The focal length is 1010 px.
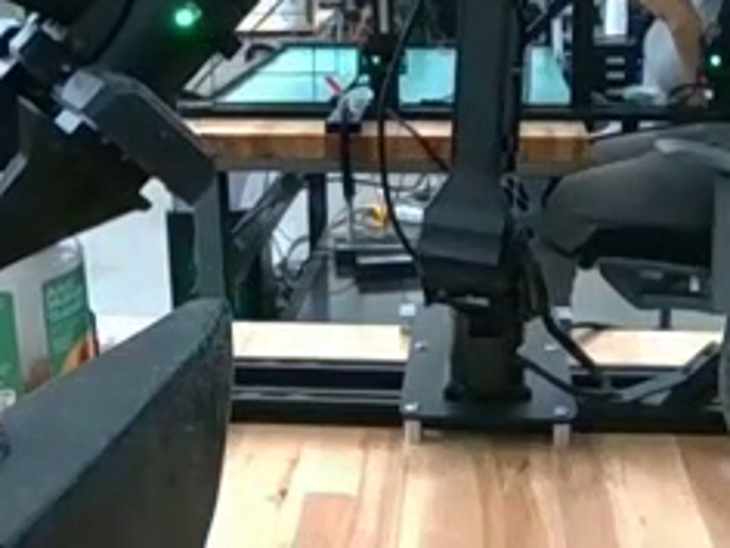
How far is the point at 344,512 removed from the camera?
663mm

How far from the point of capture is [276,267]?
2718 millimetres

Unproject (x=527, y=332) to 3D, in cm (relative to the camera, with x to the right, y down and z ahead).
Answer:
(13.2, 4.6, 81.2)

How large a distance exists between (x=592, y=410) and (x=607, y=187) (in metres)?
1.044

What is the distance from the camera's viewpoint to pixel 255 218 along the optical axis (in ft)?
7.250

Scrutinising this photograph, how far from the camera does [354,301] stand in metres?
2.840

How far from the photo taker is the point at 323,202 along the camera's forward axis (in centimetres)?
278.5

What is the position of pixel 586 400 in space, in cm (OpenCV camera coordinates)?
(16.3, 9.2, 74.3)

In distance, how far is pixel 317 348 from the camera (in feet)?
2.836

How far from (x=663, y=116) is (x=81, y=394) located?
1762 mm

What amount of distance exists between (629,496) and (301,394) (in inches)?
9.97

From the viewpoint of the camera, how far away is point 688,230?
66.57 inches

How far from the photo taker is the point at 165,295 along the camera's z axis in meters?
3.218

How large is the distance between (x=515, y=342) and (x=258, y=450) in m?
0.202

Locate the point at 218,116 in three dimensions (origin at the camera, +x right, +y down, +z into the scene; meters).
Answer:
(-0.276, -0.301, 1.893)

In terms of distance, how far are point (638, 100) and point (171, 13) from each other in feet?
4.869

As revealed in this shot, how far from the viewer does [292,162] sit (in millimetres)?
1777
